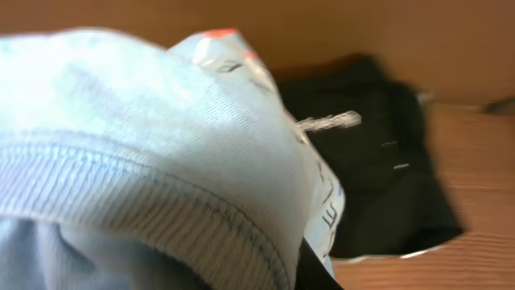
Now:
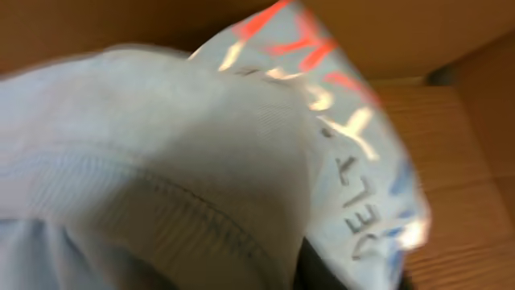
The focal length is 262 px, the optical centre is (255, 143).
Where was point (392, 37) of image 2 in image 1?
[456, 73]
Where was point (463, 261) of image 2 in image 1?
[495, 244]
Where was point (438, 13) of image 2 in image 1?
[492, 61]
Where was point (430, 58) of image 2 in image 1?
[485, 92]
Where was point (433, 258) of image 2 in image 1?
[470, 235]
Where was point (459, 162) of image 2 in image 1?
[501, 174]
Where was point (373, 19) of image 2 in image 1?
[445, 61]
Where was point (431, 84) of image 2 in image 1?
[487, 113]
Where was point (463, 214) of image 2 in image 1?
[501, 212]
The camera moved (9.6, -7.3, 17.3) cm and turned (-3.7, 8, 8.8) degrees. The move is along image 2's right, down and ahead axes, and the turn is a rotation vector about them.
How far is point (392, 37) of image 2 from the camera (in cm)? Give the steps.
In image 1: (456, 73)
Lens distortion: small
Without the rotation = (456, 73) rotated by (3.7, -8, -8.8) degrees = (394, 36)
Disparity in x = 394 - 392 = 2 px, too small to triangulate
Depth ~ 29.7 cm
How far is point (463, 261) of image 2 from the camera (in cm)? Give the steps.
In image 1: (495, 244)
Lens distortion: small
Without the rotation = (495, 244) rotated by (3.7, -8, -8.8) degrees = (441, 185)
Disparity in y = 185 - 261 = -76 px
Pixels from centre = 185 - 143 = 42 px
Depth = (focal length * move down - pixels from centre * move ahead) / disparity = (262 * (-7.3) - 42 * 17.3) / (-76) = (-1912.6 - 726.6) / (-76) = -2639.2 / (-76) = 34.7 cm
